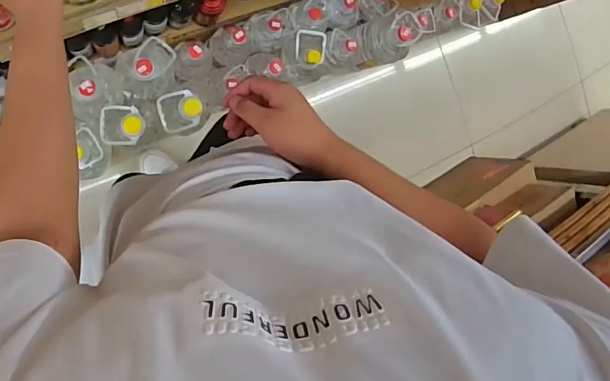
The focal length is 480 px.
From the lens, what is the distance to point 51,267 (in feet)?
1.10

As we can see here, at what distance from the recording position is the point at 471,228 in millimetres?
481

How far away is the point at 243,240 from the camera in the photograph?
362 millimetres

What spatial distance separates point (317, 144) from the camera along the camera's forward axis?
0.50m

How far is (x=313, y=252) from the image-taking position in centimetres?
33.6

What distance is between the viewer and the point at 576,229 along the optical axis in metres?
1.11

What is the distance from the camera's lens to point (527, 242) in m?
0.38
